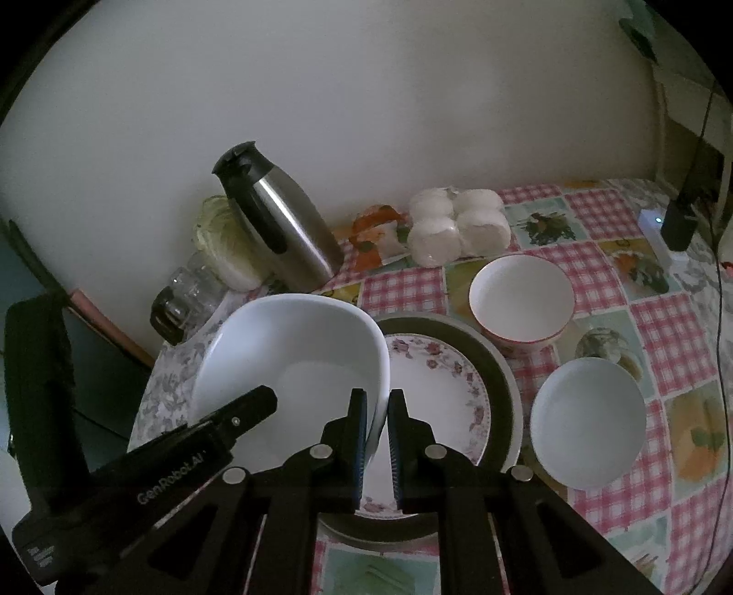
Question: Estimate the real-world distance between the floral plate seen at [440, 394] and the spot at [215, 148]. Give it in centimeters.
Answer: 63.4

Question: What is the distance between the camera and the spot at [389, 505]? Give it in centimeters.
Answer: 20.1

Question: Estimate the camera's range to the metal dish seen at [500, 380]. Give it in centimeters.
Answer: 22.1

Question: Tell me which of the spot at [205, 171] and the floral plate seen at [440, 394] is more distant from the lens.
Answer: spot at [205, 171]

